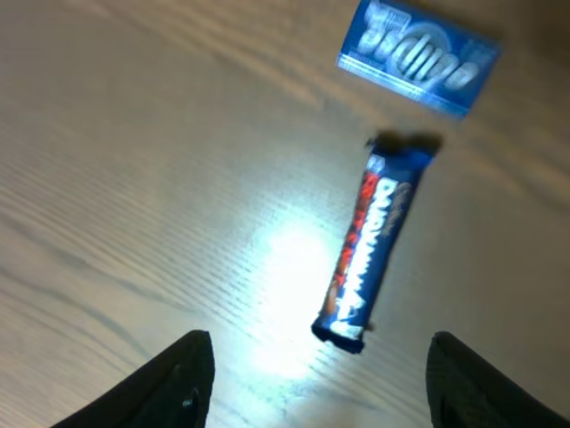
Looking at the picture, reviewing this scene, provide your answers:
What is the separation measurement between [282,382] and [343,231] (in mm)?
133

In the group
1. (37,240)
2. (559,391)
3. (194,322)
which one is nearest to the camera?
(559,391)

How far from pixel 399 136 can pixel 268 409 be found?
0.234m

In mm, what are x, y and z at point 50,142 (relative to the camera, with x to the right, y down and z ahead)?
(-184, -57, 317)

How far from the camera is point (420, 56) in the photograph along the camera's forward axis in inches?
7.65

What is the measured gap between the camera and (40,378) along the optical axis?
391 mm

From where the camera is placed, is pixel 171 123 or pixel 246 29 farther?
pixel 171 123

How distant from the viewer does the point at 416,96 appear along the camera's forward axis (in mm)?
201

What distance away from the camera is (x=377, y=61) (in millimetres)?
202

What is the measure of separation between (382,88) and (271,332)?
0.189 metres

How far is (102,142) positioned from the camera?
0.986 feet

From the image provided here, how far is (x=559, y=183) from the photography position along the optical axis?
0.205 meters

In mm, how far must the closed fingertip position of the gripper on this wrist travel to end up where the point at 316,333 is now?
171

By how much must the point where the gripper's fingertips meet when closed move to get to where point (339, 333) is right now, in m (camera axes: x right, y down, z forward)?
(0.029, 0.044, 0.156)

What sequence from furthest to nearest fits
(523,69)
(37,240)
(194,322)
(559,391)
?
(37,240)
(194,322)
(559,391)
(523,69)

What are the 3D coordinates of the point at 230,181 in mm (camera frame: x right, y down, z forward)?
(-37, -23, 273)

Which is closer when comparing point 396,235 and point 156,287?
point 396,235

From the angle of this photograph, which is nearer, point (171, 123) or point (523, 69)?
point (523, 69)

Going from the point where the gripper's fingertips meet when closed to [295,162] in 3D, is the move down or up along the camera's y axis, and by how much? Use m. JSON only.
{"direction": "up", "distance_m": 0.068}

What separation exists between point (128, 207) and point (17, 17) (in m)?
0.160

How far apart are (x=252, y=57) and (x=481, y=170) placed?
15.7 centimetres

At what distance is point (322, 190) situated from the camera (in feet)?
0.827

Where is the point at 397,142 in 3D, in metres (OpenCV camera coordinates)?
(0.068, -0.044, 0.230)

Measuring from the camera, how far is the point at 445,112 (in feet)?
0.711

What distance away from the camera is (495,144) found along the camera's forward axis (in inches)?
8.33

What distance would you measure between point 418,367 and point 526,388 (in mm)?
69

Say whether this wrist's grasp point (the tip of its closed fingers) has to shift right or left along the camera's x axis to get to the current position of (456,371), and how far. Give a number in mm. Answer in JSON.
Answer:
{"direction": "right", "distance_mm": 27}
